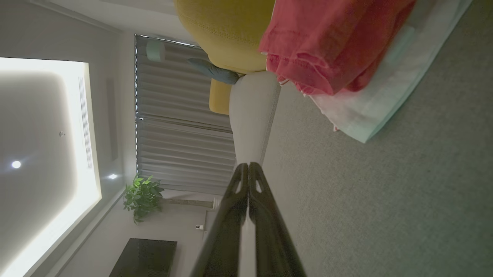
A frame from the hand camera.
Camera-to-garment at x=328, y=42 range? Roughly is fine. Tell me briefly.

0.1 m from the camera.

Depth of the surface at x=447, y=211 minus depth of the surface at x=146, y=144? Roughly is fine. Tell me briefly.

Something like -3.8 m.

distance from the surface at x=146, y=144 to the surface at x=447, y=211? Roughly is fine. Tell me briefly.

Around 4.4 m.

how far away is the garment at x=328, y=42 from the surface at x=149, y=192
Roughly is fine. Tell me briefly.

I get 3.9 m.

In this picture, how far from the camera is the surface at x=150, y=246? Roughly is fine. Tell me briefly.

Its depth is about 2.8 m.

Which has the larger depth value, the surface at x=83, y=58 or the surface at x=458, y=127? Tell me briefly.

My answer is the surface at x=83, y=58.

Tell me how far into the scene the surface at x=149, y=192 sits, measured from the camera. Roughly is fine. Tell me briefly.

Approximately 3.5 m.

